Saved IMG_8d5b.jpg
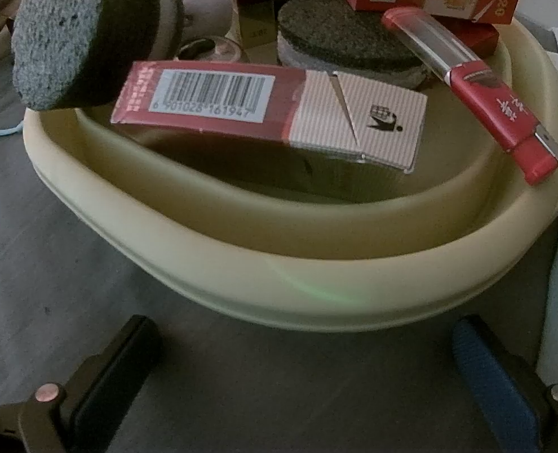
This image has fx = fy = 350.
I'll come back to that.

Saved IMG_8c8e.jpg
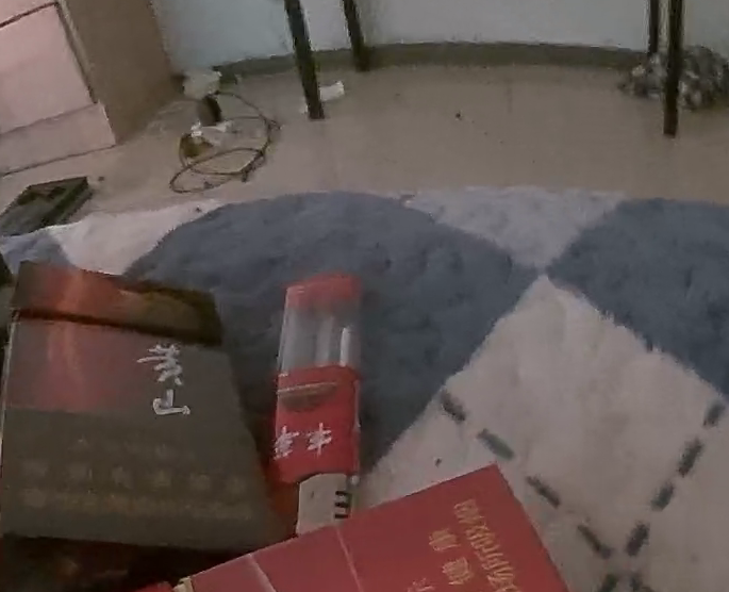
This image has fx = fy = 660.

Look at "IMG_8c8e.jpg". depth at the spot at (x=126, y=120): 196.7 cm
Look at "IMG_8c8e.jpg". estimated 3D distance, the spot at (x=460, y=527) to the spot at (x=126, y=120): 208.3 cm
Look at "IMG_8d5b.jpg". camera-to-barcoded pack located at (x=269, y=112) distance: 8.9 cm
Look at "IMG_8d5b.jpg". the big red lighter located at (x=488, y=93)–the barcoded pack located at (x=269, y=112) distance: 7.2 cm
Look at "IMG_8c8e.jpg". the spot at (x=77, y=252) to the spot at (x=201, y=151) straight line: 147.1 cm
